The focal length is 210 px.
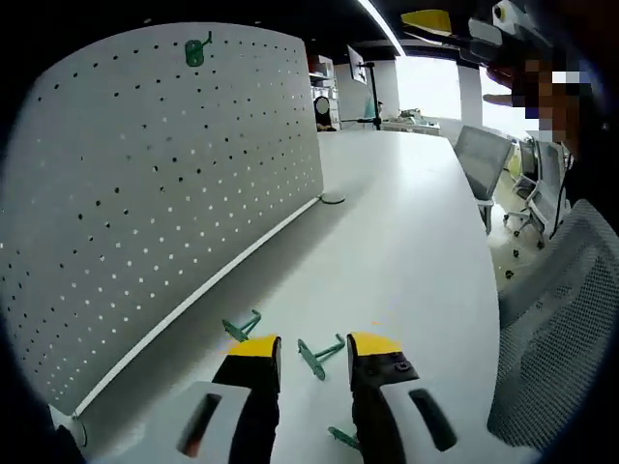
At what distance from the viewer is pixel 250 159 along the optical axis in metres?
0.274

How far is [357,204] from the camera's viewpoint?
413 millimetres

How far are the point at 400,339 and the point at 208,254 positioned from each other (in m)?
0.255

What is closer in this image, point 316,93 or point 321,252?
point 321,252

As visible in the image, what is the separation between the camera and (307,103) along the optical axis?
33.7 centimetres

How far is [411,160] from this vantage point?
66.8 centimetres

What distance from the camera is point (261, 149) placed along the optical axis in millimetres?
285

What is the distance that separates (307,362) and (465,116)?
19.107ft

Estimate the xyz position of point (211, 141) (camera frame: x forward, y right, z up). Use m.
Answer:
(0.213, -0.126, 0.122)

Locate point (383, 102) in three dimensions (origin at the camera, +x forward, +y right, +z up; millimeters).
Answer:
(4131, 1816, 3471)

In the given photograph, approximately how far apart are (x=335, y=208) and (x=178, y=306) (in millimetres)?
334

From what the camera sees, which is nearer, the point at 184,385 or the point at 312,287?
the point at 184,385

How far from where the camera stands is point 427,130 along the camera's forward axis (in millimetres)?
2513

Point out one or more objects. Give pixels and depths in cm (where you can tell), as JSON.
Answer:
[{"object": "white table", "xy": [416, 261], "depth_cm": 25.5}, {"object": "mesh office chair", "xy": [551, 329]}, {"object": "white pegboard mounting plate", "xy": [164, 184], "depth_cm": 17.9}]

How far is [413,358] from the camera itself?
0.151 metres

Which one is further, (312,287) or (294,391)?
(312,287)

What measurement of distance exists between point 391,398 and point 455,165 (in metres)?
0.845

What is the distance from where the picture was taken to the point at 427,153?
0.779 m
